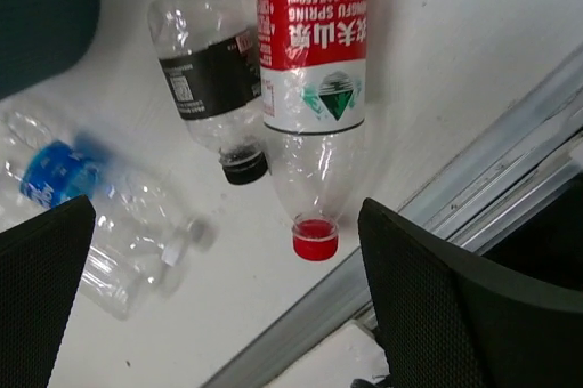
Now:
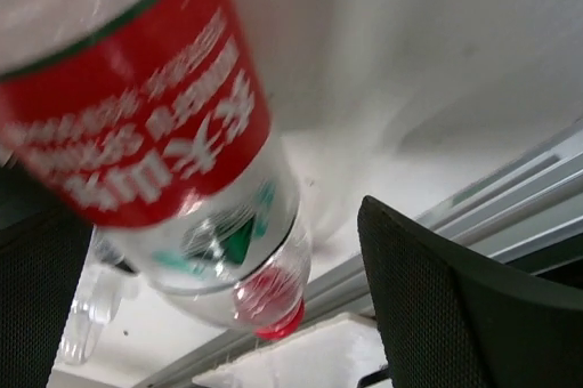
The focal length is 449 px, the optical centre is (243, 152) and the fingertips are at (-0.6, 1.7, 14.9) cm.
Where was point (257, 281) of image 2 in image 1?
[339, 140]
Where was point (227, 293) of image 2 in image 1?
[322, 139]
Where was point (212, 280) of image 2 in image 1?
[322, 122]
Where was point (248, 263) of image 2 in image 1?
[341, 122]
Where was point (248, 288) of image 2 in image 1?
[332, 144]
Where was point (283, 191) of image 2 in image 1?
[362, 97]
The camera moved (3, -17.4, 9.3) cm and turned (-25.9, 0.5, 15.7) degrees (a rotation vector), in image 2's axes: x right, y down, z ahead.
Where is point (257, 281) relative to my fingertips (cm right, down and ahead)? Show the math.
In image 1: (339, 140)
Lens distortion: small
Without the rotation = (339, 140) rotated by (25.9, -0.5, -15.7) degrees = (310, -109)
Parallax in y = -109 − 281 = -390 px
Pixels from centre = -109 − 152 = -261 px
Depth = (focal length × move down − pixels from centre × move ahead) / parallax = (449 × (-17.4) − (-261) × 9.3) / (-390) = (-7812.6 − (-2427.3)) / (-390) = -5385.3 / (-390) = 13.8 cm
Right of the camera = (x − centre x) × depth / focal length = (257 − 243) × 13.8 / 449 = 0.4 cm
Down from the camera = (y − centre y) × depth / focal length = (281 − 152) × 13.8 / 449 = 4.0 cm
Offset = (right, down, depth) − fingertips = (0.4, 4.0, 13.8) − (-0.6, 1.7, 14.9) = (1.0, 2.3, -1.1) cm
Would the fingertips close on that exact spot? maybe
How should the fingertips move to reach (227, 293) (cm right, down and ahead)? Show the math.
In image 1: (322, 139)
Lens distortion: small
Without the rotation = (322, 139) rotated by (25.9, -0.5, -15.7) degrees = (291, -104)
Parallax in y = -104 − 293 = -397 px
Pixels from centre = -104 − 152 = -256 px
Depth = (focal length × move down − pixels from centre × move ahead) / parallax = (449 × (-17.4) − (-256) × 9.3) / (-397) = (-7812.6 − (-2380.8)) / (-397) = -5431.8 / (-397) = 13.7 cm
Right of the camera = (x − centre x) × depth / focal length = (227 − 243) × 13.7 / 449 = -0.5 cm
Down from the camera = (y − centre y) × depth / focal length = (293 − 152) × 13.7 / 449 = 4.3 cm
Offset = (right, down, depth) − fingertips = (-0.5, 4.3, 13.7) − (-0.6, 1.7, 14.9) = (0.1, 2.6, -1.2) cm
Would the fingertips close on that exact spot? maybe
